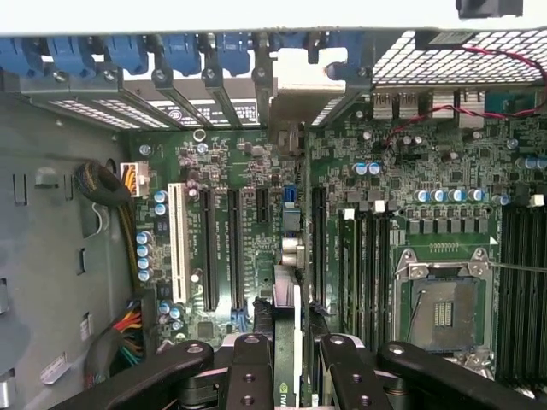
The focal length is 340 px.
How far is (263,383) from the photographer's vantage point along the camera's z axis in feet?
0.266

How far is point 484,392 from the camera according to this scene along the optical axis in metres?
0.079

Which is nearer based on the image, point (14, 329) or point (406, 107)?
point (14, 329)

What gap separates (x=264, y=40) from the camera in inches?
5.16

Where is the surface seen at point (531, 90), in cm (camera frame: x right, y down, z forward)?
(16.9, -7.7, 21.8)

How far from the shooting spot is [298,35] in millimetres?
124

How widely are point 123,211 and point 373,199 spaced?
0.179 metres

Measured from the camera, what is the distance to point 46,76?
0.133m

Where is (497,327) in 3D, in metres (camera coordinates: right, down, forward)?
(0.174, 0.092, 0.259)

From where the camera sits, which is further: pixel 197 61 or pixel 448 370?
pixel 197 61

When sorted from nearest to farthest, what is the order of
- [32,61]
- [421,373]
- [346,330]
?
1. [421,373]
2. [32,61]
3. [346,330]

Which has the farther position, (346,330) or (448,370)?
(346,330)

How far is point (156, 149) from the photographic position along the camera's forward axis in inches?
9.63

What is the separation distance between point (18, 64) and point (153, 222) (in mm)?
139

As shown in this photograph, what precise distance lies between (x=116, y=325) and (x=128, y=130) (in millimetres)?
130

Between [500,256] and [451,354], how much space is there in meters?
0.084

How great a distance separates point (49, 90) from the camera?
0.444 ft

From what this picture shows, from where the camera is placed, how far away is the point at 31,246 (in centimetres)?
15.2

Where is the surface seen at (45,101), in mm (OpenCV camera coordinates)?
(-99, -47, 146)

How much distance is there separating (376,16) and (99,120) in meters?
0.162

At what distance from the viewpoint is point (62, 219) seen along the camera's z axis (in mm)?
175

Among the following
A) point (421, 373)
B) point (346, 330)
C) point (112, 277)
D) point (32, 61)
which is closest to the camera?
point (421, 373)
